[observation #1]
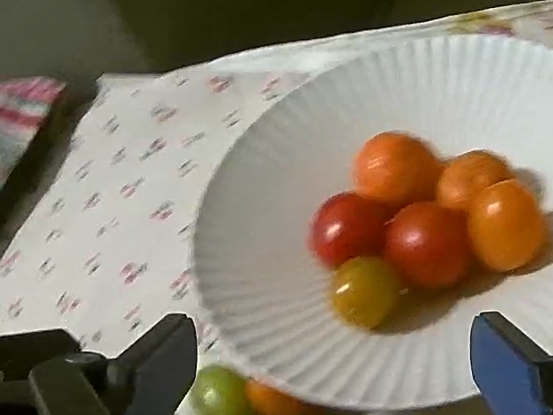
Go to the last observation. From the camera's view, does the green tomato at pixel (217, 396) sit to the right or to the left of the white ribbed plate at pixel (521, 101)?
left
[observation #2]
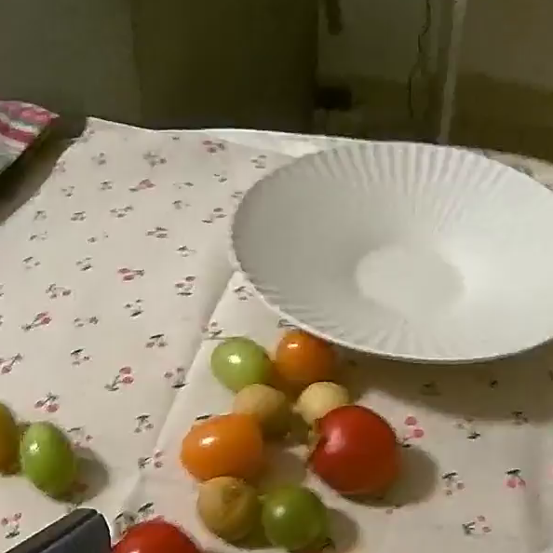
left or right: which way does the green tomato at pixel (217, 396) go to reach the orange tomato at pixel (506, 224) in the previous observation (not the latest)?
right
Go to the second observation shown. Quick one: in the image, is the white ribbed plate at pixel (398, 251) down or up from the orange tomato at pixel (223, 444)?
up
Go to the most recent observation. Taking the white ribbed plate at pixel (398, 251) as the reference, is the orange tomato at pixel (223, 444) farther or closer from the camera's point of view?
closer
